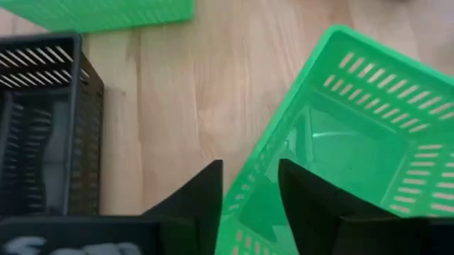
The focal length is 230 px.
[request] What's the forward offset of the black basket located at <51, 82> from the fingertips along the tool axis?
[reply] roughly 8.7 centimeters
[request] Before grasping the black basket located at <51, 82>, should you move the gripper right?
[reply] no
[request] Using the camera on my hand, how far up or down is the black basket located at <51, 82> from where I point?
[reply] up: 2.7 centimeters
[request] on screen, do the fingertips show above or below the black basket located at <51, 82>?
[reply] below
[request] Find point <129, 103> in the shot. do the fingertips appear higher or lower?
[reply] lower
